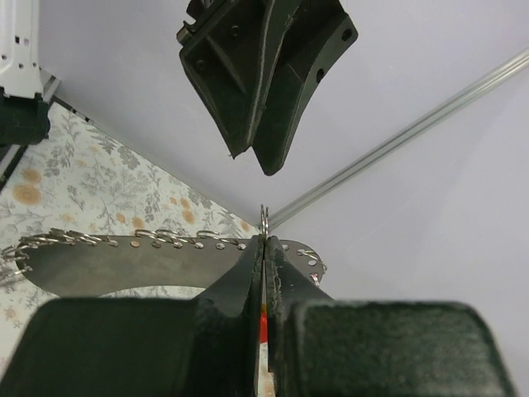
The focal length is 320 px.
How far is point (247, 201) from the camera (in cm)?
106.4
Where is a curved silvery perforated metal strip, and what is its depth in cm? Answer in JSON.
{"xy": [67, 268], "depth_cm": 15.3}
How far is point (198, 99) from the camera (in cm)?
78.6
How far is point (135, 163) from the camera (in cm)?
75.7
